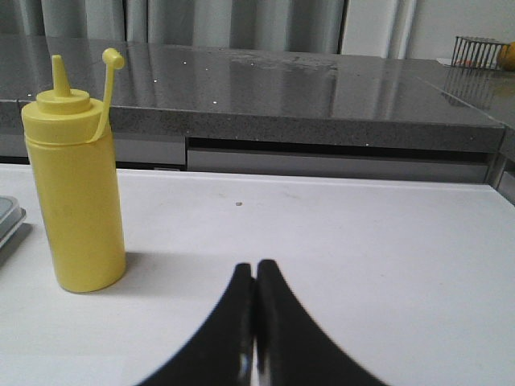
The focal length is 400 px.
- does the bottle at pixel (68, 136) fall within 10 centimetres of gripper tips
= No
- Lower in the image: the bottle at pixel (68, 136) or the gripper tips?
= The gripper tips
